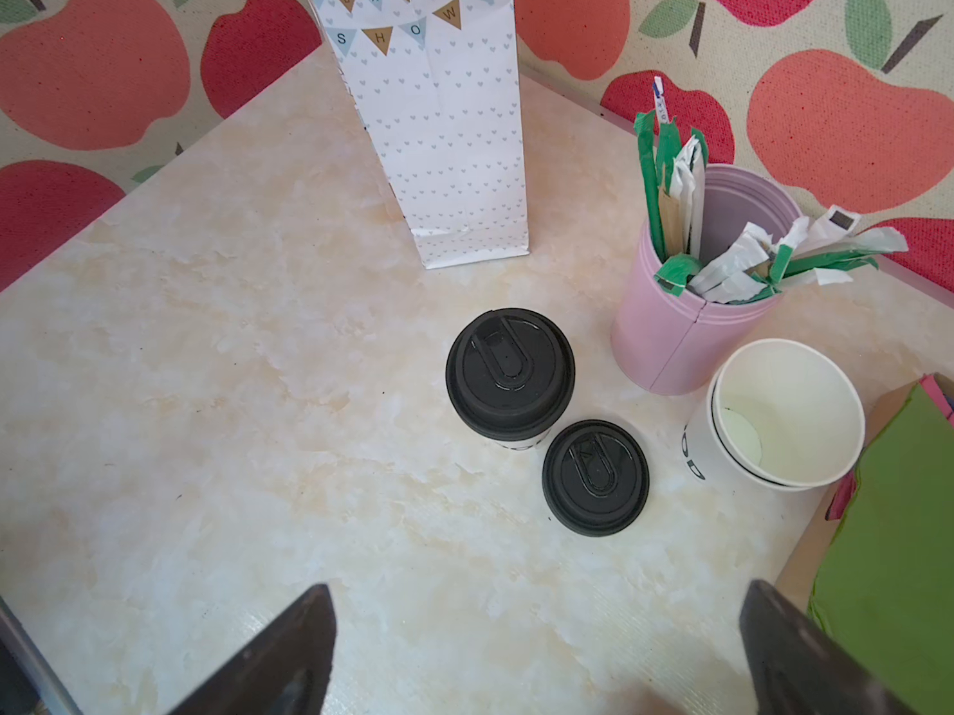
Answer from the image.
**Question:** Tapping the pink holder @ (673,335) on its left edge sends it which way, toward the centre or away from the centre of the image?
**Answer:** away from the centre

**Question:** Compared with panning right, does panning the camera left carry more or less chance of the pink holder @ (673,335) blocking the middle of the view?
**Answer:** less

